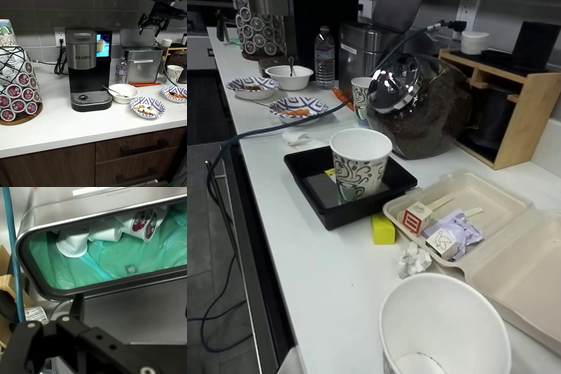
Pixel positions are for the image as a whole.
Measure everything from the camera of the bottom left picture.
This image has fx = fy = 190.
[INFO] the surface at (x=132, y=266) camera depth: 27.9 cm
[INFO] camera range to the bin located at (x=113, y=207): 18.5 cm
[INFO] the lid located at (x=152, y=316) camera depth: 23.8 cm
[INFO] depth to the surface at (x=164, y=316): 23.6 cm
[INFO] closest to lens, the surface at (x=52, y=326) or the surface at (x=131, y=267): the surface at (x=52, y=326)
